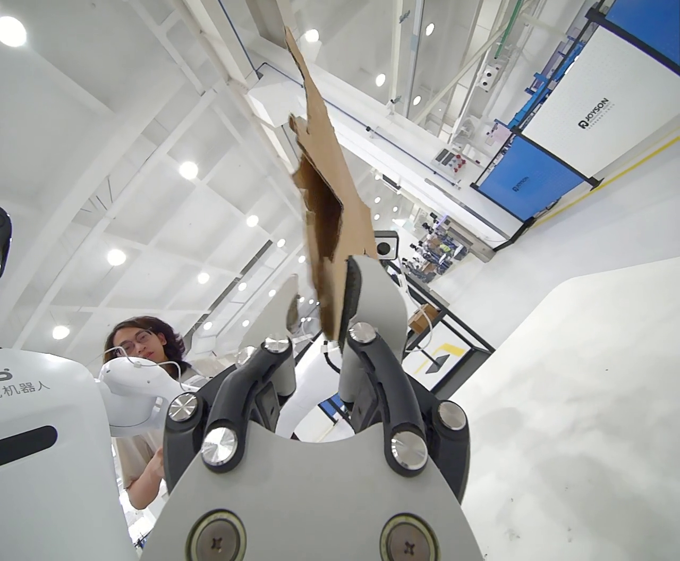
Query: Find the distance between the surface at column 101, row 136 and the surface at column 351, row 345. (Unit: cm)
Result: The distance is about 352 centimeters.
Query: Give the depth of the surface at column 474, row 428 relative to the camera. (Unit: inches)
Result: It's about 16 inches away.
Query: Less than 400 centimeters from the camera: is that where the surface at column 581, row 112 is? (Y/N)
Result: Y
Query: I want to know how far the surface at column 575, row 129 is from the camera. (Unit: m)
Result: Its depth is about 2.36 meters.
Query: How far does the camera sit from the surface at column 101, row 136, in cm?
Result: 244 centimeters or so.
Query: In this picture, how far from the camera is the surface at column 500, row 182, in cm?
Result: It's 350 centimeters away.
